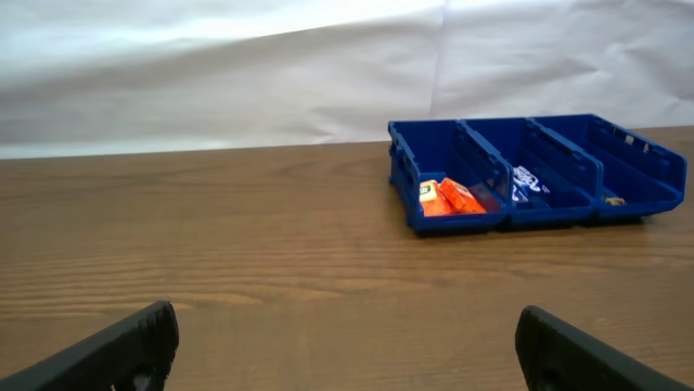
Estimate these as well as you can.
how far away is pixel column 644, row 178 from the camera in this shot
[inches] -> 16 in
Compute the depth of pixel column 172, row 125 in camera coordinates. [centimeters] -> 57 cm
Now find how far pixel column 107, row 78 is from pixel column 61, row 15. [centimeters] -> 9 cm
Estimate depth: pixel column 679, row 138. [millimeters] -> 603 mm
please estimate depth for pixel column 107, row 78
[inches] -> 21 in
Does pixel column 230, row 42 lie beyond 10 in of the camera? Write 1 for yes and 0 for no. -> 1
